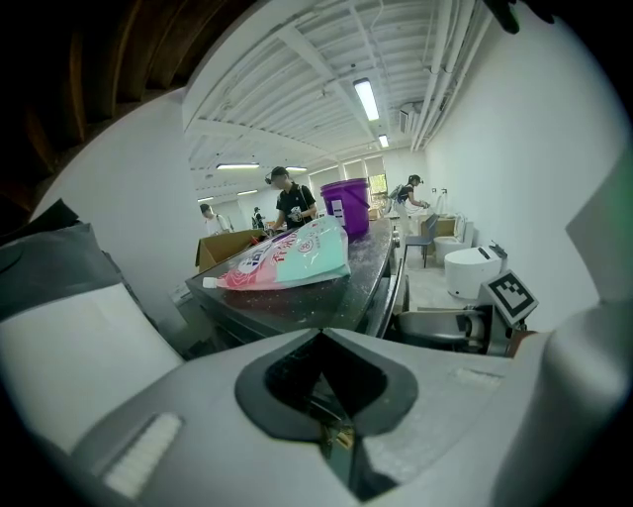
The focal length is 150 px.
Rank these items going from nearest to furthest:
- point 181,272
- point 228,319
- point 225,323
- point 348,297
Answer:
point 348,297 → point 228,319 → point 225,323 → point 181,272

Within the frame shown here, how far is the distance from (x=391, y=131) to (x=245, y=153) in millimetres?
3649

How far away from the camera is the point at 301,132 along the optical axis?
2.746m

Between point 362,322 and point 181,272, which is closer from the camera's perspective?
point 362,322

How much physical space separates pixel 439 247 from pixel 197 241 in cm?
301.9

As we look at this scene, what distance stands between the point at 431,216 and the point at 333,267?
2.460 m

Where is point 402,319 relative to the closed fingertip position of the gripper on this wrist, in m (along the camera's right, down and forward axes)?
(0.080, 0.015, 0.029)

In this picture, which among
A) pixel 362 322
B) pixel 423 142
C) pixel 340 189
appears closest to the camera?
pixel 362 322

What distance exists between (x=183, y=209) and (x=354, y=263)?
144.7 cm

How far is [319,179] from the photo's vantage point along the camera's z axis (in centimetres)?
454.2

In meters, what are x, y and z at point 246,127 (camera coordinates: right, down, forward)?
(-1.232, -2.197, 1.960)

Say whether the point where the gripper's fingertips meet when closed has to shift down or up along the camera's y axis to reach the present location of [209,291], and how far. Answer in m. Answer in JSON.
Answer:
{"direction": "down", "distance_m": 0.026}

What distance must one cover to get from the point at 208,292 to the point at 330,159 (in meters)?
5.092

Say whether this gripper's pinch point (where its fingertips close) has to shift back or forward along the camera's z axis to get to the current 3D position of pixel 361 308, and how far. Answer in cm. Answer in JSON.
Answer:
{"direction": "forward", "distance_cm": 4.9}

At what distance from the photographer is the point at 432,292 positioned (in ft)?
4.942

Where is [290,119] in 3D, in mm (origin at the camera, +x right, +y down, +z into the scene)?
(-508, -2450, 2129)

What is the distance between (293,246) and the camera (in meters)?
0.224

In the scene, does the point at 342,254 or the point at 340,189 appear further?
the point at 340,189

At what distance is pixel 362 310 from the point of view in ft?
0.511

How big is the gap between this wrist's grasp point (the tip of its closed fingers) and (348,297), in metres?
0.078

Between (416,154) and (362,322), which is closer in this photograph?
(362,322)

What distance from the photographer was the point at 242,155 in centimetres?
304.0

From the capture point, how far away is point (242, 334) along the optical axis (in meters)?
0.225

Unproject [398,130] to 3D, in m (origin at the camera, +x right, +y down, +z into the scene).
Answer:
(1.979, -3.100, 2.811)

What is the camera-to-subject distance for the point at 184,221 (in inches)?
38.80

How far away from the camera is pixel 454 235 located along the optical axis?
1.901m

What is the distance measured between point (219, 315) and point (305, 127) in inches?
142.10
